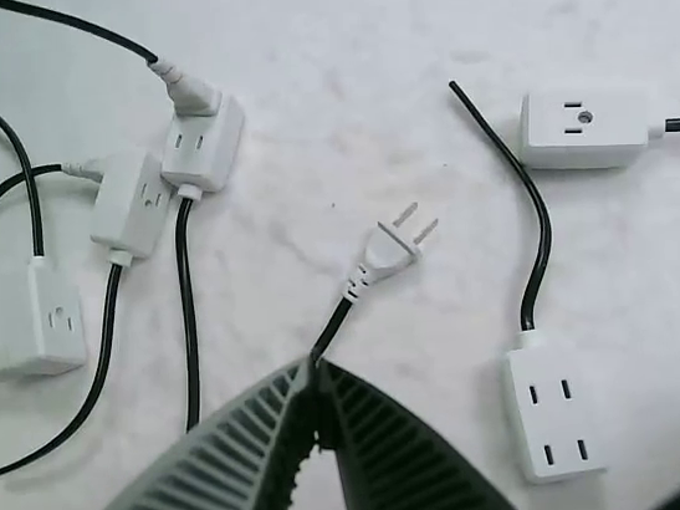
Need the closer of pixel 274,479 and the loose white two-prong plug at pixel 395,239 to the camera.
Pixel 274,479.
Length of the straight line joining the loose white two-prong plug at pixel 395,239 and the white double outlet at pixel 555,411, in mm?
94mm.
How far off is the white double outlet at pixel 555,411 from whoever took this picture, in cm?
20.3cm.
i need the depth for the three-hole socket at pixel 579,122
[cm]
22.9cm.
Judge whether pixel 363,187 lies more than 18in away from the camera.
No.
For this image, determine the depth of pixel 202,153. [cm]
27.2cm.
